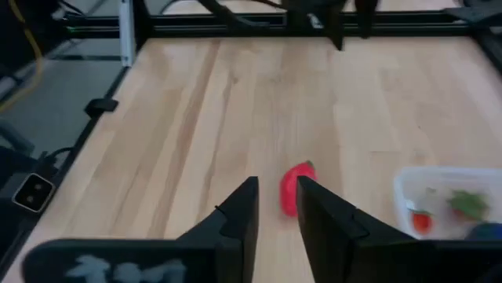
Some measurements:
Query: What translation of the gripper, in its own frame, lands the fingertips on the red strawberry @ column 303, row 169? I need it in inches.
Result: right: 2.2in / down: 3.5in / forward: 7.7in
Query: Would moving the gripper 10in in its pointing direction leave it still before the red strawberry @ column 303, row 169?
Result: no
